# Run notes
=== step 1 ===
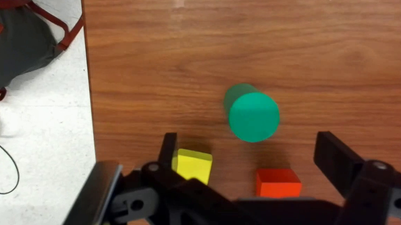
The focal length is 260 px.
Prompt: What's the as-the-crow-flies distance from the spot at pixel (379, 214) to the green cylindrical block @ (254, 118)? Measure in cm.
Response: 8.2

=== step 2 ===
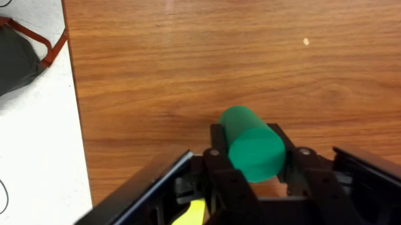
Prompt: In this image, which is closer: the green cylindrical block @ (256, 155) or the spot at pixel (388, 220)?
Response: spot at pixel (388, 220)

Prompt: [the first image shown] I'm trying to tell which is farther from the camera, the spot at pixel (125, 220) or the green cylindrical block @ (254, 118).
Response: green cylindrical block @ (254, 118)

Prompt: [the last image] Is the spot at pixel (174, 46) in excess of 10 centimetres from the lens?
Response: yep

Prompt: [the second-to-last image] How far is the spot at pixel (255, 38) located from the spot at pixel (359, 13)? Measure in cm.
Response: 7.8

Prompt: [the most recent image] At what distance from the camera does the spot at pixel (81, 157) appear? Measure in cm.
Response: 105.3

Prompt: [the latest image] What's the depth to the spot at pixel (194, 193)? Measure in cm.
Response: 12.0

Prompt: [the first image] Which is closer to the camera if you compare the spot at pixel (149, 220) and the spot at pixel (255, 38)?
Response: spot at pixel (149, 220)

